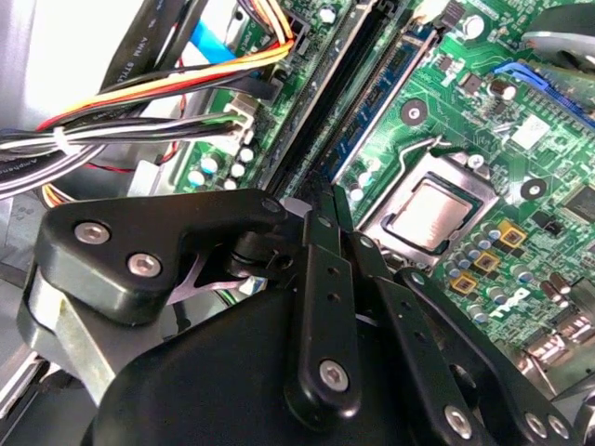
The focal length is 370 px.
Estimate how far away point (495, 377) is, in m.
0.092
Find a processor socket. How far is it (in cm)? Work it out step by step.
Position in the image: (429, 209)
Endpoints: (393, 251), (465, 168)
Apparent span = √((465 - 393)² + (251 - 168)²) = 110 px
Physical span ≈ 5.5 cm
Depth = focal length × physical span / apparent span = 370 × 5.5 / 110 = 18.5 cm
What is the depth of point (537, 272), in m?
0.207
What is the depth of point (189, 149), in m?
0.184
